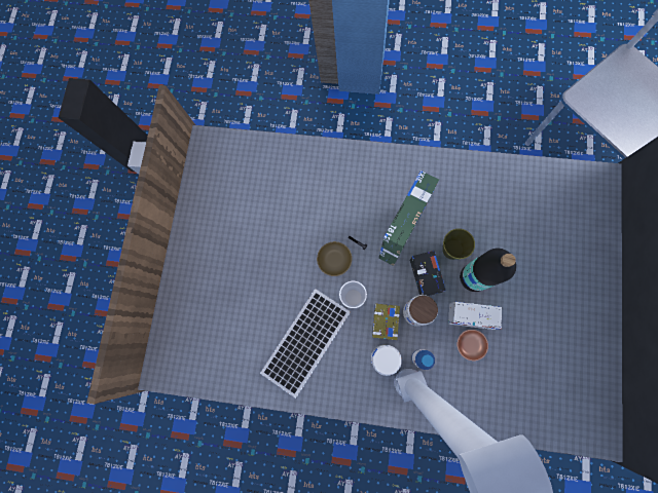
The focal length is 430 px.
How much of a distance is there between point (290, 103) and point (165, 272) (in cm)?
146.9

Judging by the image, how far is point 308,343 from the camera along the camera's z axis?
4.251ft

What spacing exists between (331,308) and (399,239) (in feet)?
1.197

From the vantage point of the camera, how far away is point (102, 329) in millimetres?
2300

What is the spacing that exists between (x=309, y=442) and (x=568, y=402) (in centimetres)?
128.3

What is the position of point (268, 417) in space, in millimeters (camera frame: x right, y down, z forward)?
(-299, 851, 2153)

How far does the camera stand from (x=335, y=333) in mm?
1300

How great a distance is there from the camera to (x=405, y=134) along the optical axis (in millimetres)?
2414

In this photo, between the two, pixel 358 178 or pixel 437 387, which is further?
pixel 358 178

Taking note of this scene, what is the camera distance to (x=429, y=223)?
4.475 ft

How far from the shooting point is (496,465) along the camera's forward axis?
1.409 ft

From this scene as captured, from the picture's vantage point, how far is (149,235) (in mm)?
1282

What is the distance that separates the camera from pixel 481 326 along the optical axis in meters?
1.214

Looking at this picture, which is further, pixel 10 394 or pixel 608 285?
pixel 10 394

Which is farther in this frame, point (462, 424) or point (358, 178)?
point (358, 178)

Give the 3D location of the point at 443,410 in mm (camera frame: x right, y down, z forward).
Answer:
(186, 266, 703)

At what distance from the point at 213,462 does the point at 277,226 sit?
1.402 metres
